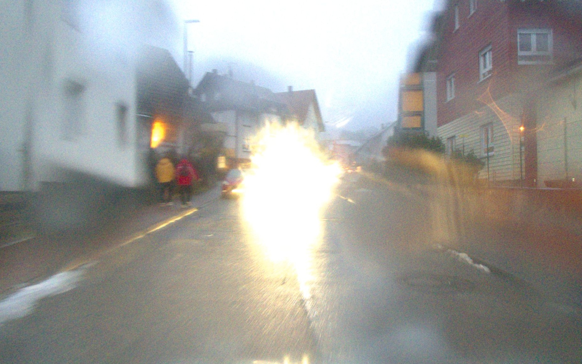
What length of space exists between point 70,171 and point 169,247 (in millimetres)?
3666

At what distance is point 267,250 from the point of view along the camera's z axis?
415 inches

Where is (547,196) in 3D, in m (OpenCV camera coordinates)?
(5.46, 0.30, 11.48)

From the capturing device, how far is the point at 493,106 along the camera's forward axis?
18724 mm

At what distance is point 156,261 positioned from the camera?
893 centimetres

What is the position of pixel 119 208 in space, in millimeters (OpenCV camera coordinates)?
(-4943, 717, 15983)

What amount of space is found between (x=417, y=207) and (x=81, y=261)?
45.8 feet

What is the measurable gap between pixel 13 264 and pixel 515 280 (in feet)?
24.0

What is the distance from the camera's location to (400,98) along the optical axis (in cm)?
3650

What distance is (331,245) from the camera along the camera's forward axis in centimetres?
1126

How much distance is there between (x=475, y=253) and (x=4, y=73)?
960cm

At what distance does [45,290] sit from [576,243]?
905 cm

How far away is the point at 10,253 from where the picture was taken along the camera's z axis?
9.19 metres

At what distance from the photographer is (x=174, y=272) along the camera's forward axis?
802 cm

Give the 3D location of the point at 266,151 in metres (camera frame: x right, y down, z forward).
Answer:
(-2.94, -3.43, 64.72)

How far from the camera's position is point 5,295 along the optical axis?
6436 millimetres

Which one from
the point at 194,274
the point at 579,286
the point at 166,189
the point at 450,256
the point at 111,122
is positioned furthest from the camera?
the point at 166,189

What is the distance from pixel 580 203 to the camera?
33.5ft

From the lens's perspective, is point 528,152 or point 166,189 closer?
point 528,152

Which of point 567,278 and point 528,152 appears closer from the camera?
point 567,278

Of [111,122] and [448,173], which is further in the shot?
[448,173]

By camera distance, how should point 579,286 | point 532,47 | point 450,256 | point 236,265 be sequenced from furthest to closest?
1. point 532,47
2. point 450,256
3. point 236,265
4. point 579,286

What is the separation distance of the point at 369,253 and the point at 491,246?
244 centimetres
